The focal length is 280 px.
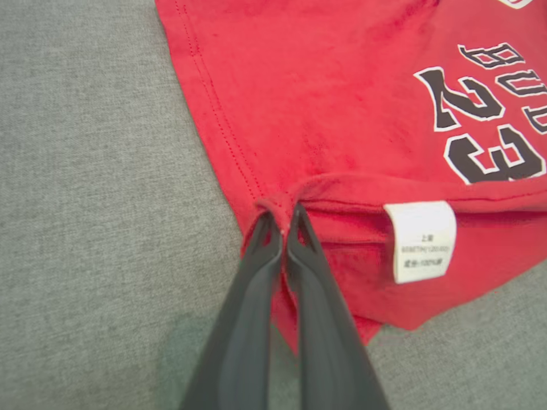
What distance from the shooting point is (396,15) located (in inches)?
8.40

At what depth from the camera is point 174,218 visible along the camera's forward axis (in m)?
0.127

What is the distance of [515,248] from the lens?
0.520 feet

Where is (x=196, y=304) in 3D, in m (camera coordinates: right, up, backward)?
(-0.032, -0.042, -0.117)

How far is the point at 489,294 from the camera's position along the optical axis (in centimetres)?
14.6

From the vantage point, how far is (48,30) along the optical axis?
6.04 inches

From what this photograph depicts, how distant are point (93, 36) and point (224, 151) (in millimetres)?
110

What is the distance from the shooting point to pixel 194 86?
153mm

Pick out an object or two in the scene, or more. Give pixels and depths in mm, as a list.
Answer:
- garment (344, 114): 169 mm

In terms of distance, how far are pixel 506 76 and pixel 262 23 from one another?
0.209m

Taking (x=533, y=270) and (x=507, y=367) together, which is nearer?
(x=507, y=367)

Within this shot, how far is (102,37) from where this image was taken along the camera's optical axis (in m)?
0.157

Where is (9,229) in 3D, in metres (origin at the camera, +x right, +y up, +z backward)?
(-0.110, -0.010, -0.113)

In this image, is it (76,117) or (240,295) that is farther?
(76,117)

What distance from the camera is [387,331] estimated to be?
0.424ft

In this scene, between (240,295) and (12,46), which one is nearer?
(240,295)

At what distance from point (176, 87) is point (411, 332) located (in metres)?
0.174
